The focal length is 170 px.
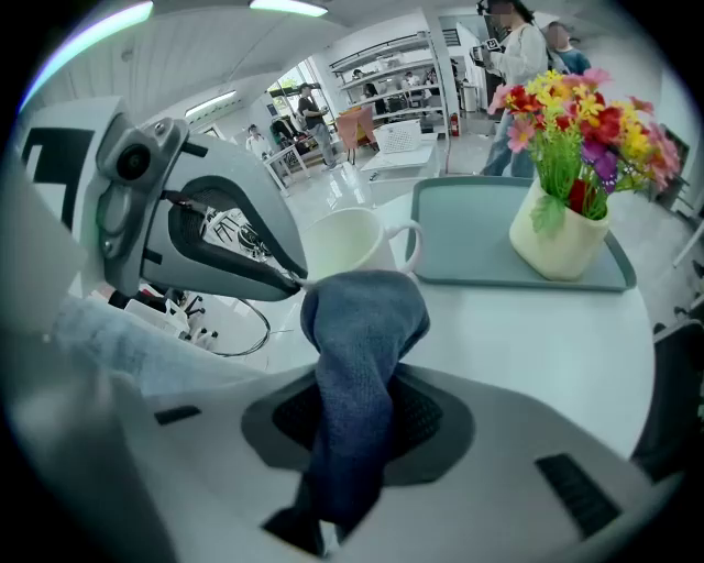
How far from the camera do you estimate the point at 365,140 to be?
238.8cm

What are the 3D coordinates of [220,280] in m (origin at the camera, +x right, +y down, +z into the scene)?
(-0.081, 0.001, 0.082)

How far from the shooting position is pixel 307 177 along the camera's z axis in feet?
9.572

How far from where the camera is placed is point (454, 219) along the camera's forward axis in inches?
8.38

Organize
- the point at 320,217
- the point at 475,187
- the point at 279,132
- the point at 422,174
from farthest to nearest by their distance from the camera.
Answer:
the point at 279,132
the point at 320,217
the point at 422,174
the point at 475,187

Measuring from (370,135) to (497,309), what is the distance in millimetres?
3284

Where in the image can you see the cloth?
(362, 320)

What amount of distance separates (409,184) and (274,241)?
4.091 ft

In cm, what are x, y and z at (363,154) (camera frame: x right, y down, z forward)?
(14.1, -236.9, 271.5)

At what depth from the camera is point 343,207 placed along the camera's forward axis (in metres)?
1.694

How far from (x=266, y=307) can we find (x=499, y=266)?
4.586ft

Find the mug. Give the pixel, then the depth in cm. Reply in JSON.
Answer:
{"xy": [345, 244], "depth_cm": 14.7}

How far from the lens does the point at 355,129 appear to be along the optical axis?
2.132 metres

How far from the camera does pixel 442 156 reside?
5.883 ft

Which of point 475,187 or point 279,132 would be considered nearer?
point 475,187

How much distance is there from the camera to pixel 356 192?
180.5 cm

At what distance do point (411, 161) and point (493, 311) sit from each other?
1.189m

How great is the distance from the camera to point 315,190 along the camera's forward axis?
231.0cm

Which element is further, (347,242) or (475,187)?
(475,187)
